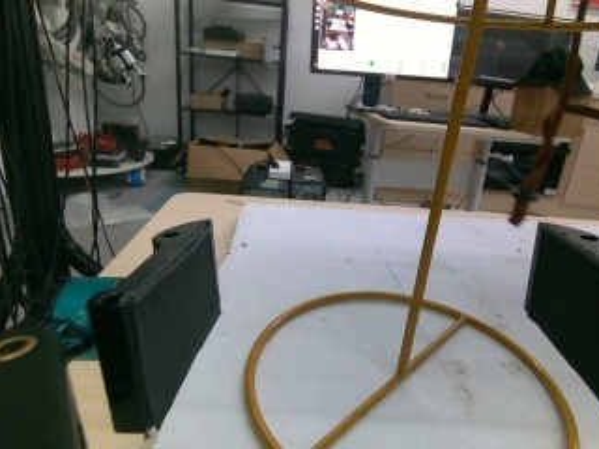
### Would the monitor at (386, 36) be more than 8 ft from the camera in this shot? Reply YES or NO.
NO

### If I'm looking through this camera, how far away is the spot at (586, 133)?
Roughly 8.5 ft

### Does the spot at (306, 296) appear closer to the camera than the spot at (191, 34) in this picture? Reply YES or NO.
YES

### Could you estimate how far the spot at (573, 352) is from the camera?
Roughly 0.3 ft

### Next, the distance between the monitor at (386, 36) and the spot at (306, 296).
Roughly 5.5 ft

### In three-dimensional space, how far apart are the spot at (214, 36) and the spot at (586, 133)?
Roughly 8.9 ft

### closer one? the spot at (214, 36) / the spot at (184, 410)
The spot at (184, 410)

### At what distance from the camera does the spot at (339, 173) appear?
Roughly 9.0 ft

